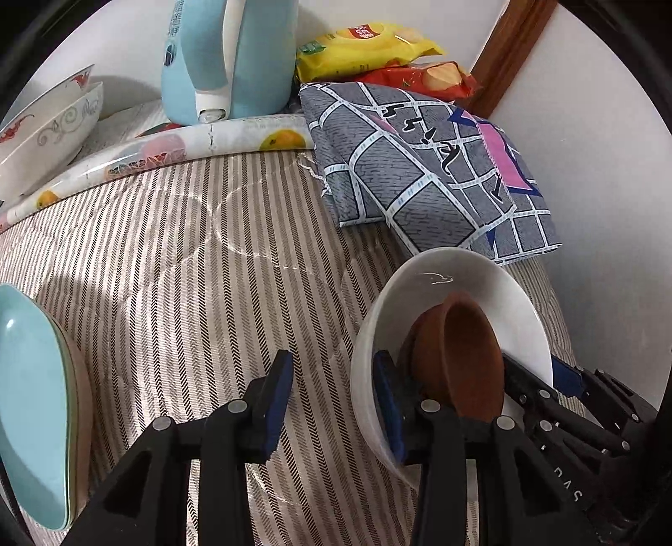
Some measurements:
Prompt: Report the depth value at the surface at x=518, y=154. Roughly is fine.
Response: That's 0.22 meters.

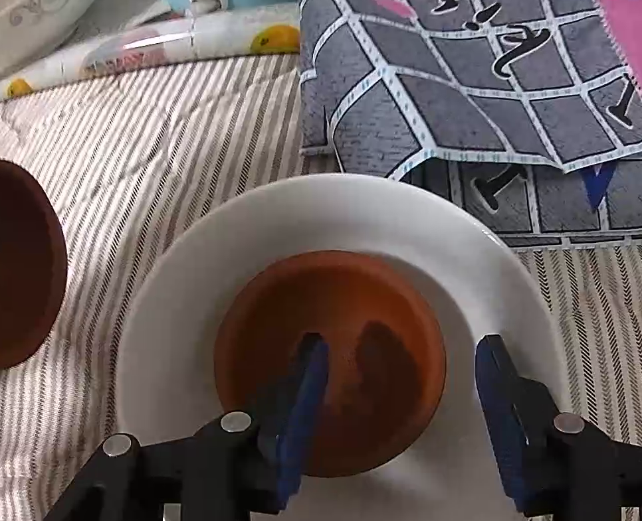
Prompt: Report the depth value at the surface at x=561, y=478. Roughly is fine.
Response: That's 0.06 meters.

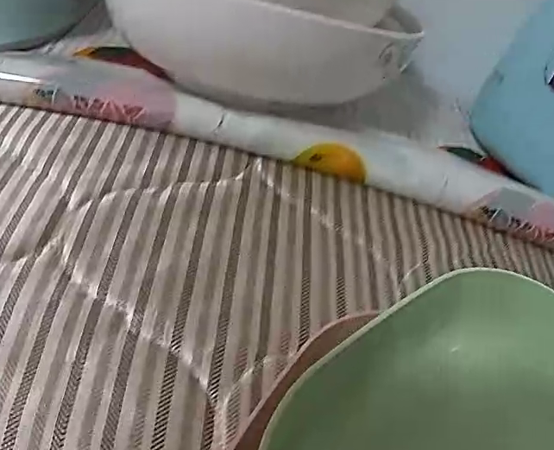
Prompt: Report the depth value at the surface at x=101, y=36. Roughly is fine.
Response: That's 0.33 meters.

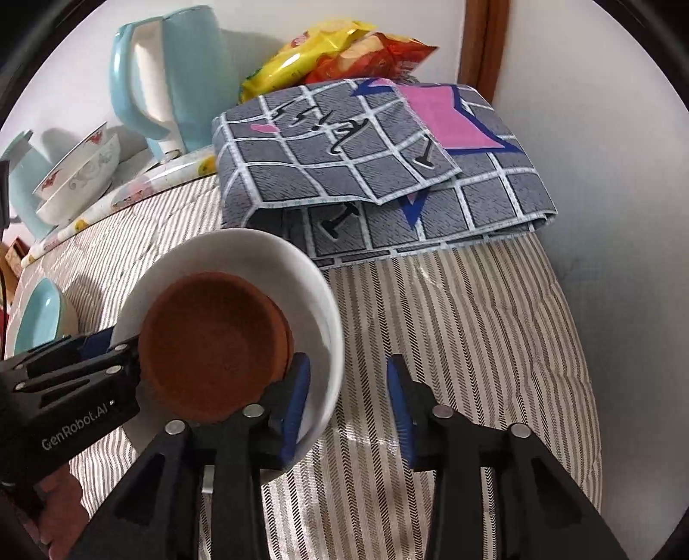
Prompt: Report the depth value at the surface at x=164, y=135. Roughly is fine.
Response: That's 0.20 meters.

